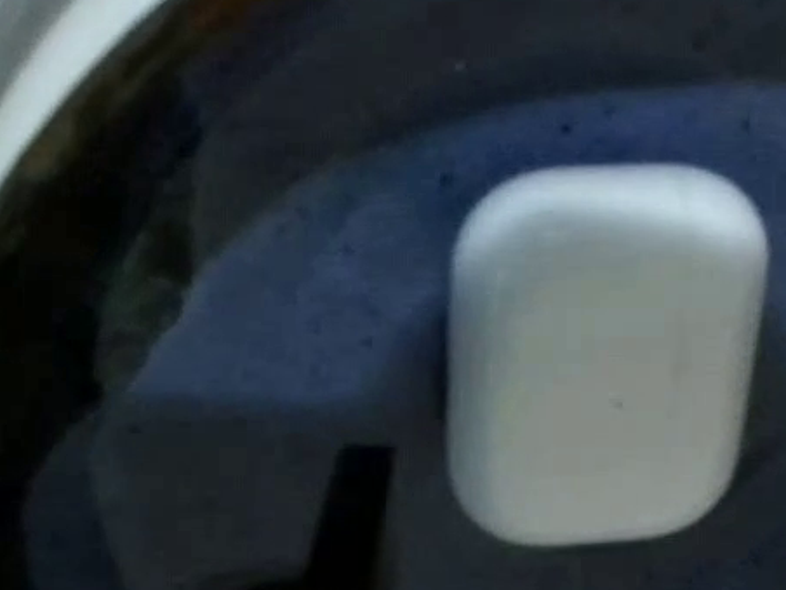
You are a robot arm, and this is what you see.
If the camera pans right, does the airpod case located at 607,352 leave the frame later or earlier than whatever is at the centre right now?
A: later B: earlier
A: later
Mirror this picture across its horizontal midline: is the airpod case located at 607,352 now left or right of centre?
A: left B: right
B: right
